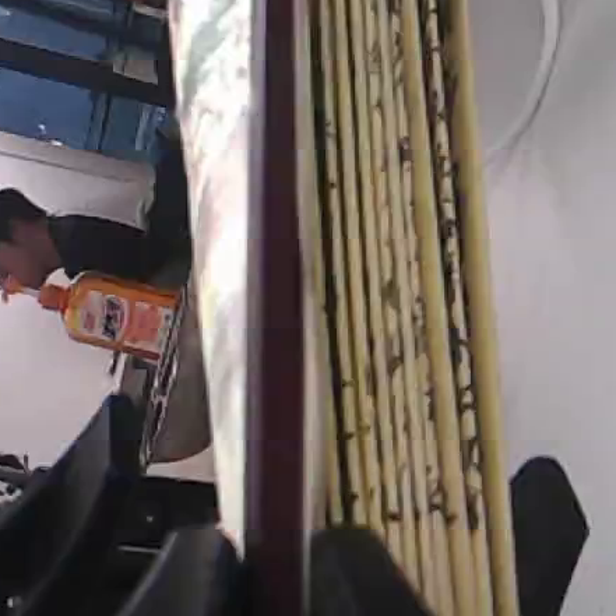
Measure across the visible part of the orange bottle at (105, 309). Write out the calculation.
Actual span ~ 10.0 cm
Edges: (97, 345), (113, 278)
Span in the image = sqrt((113 - 97)**2 + (345 - 278)**2) = 69 px
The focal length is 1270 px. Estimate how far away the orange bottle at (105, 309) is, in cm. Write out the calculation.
Depth = focal length * actual span / span in the image = 1270 * 10.0 / 69 = 184.1 cm
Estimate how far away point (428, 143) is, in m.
0.14
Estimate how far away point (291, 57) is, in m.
0.13
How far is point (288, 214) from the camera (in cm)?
12.5
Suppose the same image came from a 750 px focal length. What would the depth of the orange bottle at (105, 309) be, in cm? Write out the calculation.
Depth = focal length * actual span / span in the image = 750 * 10.0 / 69 = 108.7 cm
